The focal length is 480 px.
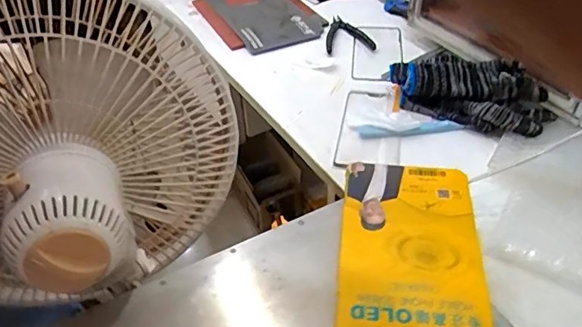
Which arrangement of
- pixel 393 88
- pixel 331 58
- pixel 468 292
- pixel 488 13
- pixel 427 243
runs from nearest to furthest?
pixel 488 13
pixel 468 292
pixel 427 243
pixel 393 88
pixel 331 58

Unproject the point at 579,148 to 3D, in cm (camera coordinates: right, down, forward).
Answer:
(31.5, -1.6, 52.2)

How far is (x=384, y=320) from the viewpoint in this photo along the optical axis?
0.324 meters

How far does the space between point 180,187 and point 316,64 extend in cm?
30.8

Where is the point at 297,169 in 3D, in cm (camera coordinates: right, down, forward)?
(1.9, 1.8, 134.4)

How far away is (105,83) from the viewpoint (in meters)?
0.410

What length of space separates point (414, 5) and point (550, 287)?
45.6 cm

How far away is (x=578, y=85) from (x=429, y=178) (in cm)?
32.1

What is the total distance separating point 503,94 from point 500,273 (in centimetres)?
24.1

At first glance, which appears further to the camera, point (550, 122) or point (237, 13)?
point (237, 13)

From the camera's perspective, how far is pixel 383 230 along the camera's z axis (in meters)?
0.381

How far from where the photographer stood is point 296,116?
0.614 meters

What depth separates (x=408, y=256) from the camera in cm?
36.0

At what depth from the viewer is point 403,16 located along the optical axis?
788 millimetres

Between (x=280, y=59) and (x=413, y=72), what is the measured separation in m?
0.219

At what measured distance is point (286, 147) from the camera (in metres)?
1.373

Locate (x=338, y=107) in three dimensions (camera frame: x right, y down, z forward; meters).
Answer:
(0.062, -0.072, 0.626)

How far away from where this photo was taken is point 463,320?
318mm

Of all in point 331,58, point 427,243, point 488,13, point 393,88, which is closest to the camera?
point 488,13

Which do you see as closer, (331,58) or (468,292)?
(468,292)

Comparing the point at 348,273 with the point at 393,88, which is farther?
the point at 393,88

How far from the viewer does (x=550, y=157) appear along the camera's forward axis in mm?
518

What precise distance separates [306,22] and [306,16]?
0.025 meters
